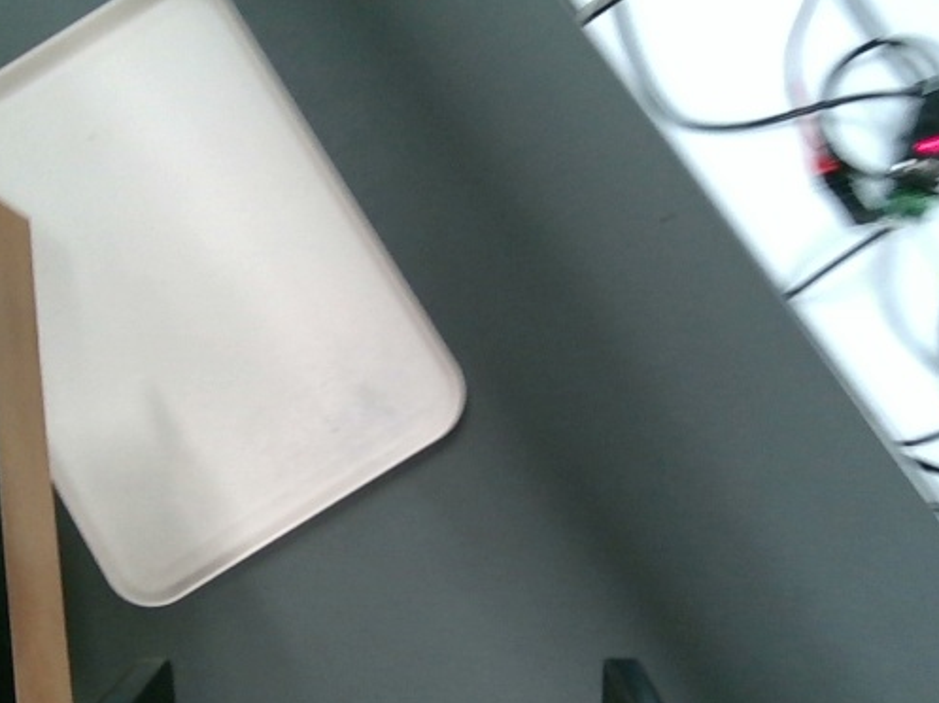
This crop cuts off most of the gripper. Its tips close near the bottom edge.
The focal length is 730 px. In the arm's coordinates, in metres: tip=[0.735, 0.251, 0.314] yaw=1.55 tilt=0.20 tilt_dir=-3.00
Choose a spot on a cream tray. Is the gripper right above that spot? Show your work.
Cream tray: at (203, 310)
Going straight down, the gripper lands at: (431, 542)
Error right in the picture ≈ -0.152 m
Error up in the picture ≈ 0.158 m
Picture right, in the arm's axes = (cos(yaw), sin(yaw)) = (cos(1.55), sin(1.55)) = (0.021, 1.000)
Picture up, in the arm's axes = (-sin(yaw), cos(yaw)) = (-1.000, 0.021)
Move = error right × picture right + error up × picture up = -0.152 × (0.021, 1.000) + 0.158 × (-1.000, 0.021) = (-0.161, -0.149) m
Target = tip + move = (0.735, 0.251) + (-0.161, -0.149) = (0.574, 0.102) m
Length of the move = √((-0.161)² + (-0.149)²) = 0.219 m
Lined up (within 0.02 m)? 0.219 ≥ 0.02, so no
